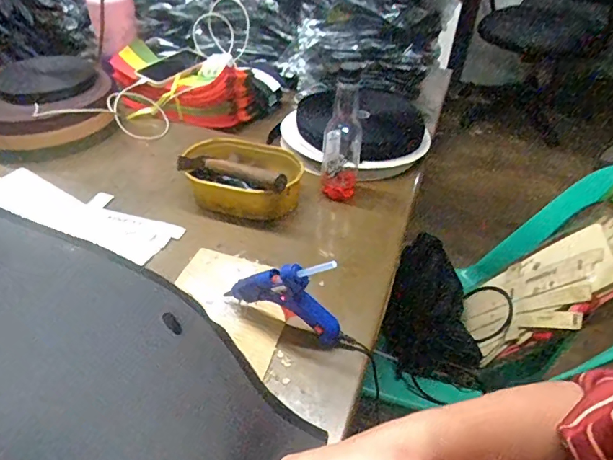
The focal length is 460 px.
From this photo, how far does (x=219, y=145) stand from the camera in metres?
0.76

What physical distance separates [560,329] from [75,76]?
0.94 m

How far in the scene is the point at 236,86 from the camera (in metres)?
0.84

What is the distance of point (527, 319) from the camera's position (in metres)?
0.79

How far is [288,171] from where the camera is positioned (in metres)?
0.76

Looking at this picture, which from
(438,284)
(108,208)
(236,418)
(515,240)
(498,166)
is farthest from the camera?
(498,166)

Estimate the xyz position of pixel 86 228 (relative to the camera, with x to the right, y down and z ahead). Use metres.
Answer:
(-0.320, -0.002, 0.652)

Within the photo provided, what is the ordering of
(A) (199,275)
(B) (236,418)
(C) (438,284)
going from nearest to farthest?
(B) (236,418) < (A) (199,275) < (C) (438,284)

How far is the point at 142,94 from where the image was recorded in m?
0.87

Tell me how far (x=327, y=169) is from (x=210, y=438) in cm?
51.9

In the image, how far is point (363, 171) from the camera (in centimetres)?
78.9

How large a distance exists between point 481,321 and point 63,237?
31.14 inches

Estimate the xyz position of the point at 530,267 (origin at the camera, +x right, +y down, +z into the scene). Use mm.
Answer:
(405, 69, 868)

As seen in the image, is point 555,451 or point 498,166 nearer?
point 555,451

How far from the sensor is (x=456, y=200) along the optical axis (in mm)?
1676

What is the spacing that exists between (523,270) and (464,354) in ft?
0.64

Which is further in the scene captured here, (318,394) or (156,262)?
(156,262)

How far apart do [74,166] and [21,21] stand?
428mm

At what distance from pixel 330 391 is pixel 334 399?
0.01 meters

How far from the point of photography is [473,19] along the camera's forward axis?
7.092ft

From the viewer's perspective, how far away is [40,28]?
3.252 feet

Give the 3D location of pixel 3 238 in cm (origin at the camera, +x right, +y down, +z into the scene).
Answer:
(-16.7, 0.5, 24.4)
